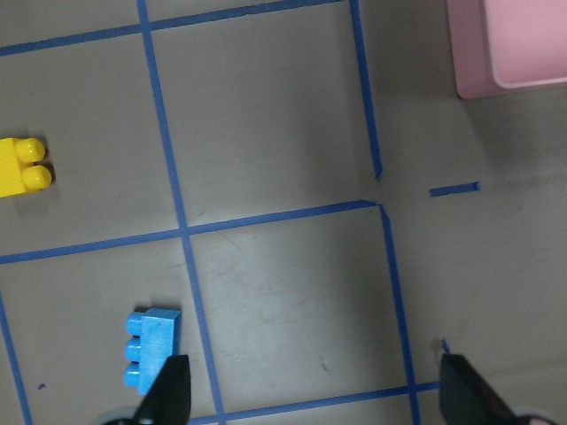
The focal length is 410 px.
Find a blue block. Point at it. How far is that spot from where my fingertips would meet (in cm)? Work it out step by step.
Where the fingertips would meet: pixel (317, 361), depth ≈ 16.0 cm
Blue block: pixel (154, 328), depth ≈ 46.9 cm
Ahead = object depth − fingertip depth = 46.9 − 16.0 = 30.9 cm
Right of the fingertips ≈ -16.2 cm
Down from the fingertips ≈ 7.3 cm
Total distance = √(ahead² + right² + down²) = √(30.9² + (-16.2)² + 7.3²) = 35.6 cm
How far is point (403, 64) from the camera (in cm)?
47.5
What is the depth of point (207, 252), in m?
0.494
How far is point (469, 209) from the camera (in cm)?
49.0
